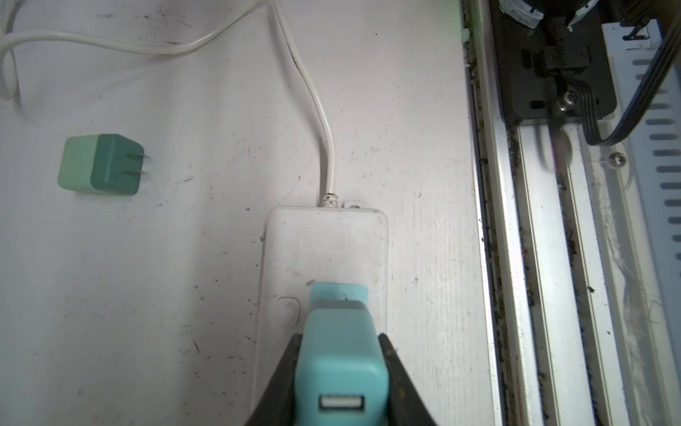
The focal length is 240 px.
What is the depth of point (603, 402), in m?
0.151
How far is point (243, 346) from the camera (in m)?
0.174
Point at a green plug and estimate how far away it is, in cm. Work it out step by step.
Position in the image: (100, 167)
Edges: (100, 193), (102, 134)
Size in the image = sqrt((102 - 100)^2 + (193 - 134)^2) = 59 px
Actual size: about 4.2 cm
Distance = focal length * actual size / size in the image = 240 * 4.2 / 59 = 17.1 cm
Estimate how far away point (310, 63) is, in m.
0.207
